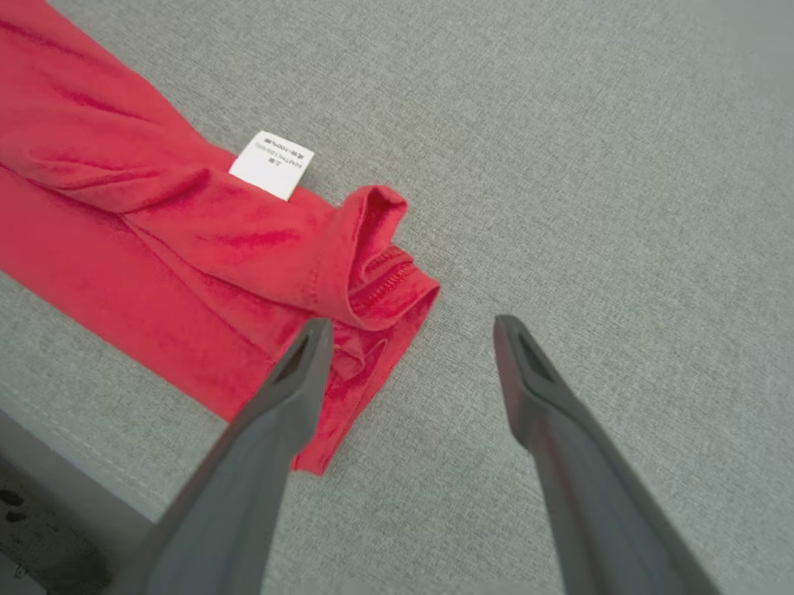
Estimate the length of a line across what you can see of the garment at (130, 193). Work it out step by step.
Physical size ≈ 10.4 cm
Edges: (54, 305), (183, 116)
Apparent size = √((183 - 54)² + (305 - 116)²) = 229 px
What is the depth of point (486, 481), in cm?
18.0
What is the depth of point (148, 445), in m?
0.182
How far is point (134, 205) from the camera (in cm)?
16.8
